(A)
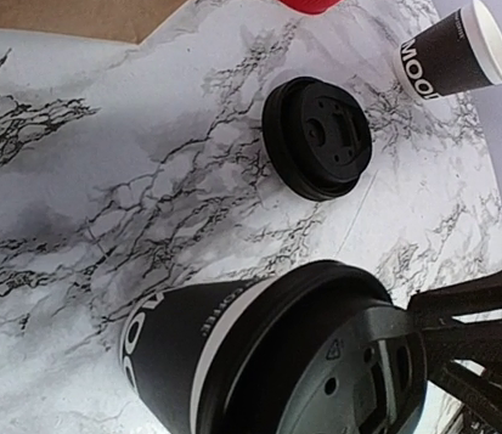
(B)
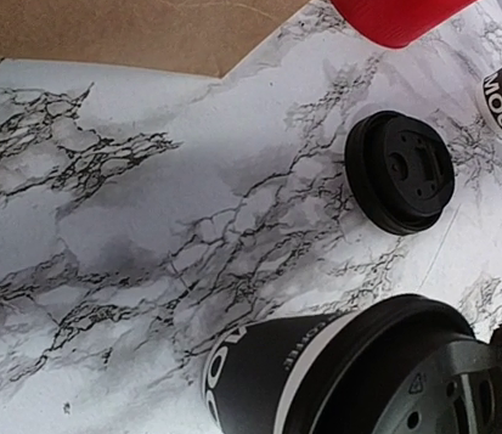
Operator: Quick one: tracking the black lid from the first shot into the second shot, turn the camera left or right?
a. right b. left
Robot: a.
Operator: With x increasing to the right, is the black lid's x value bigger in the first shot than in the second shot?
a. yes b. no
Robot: b.
